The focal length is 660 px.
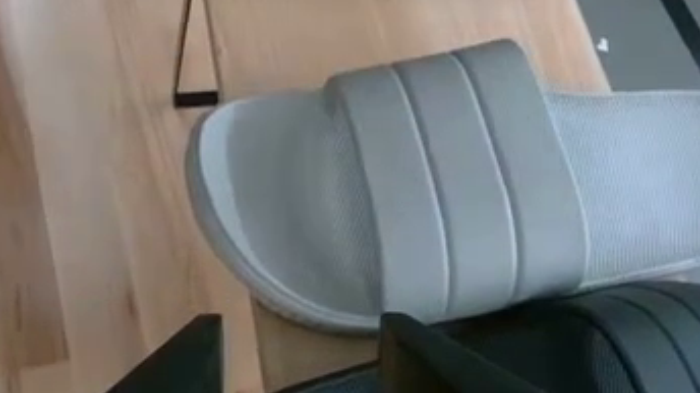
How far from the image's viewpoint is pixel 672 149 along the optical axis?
31.0 centimetres

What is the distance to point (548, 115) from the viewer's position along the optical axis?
24.9cm

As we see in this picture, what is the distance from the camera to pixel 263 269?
23.6cm

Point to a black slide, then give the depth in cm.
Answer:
(692,373), 24.2 cm

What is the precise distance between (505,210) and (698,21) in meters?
2.021

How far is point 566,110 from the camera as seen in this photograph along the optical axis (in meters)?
0.294

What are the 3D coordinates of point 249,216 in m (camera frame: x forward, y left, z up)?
(0.240, 0.037, -0.008)

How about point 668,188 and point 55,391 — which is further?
point 55,391

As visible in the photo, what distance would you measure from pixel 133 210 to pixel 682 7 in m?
1.958

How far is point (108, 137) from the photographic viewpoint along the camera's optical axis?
42.7cm

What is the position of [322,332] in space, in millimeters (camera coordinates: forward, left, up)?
(252, 11, -52)

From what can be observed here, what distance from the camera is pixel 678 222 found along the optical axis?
29.7 centimetres

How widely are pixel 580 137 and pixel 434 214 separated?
0.302 ft

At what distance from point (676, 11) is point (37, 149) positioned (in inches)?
77.10

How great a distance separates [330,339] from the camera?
0.252 metres

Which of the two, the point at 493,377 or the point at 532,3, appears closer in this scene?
the point at 493,377

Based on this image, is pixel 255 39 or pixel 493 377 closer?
pixel 493 377

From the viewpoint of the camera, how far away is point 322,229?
0.245m
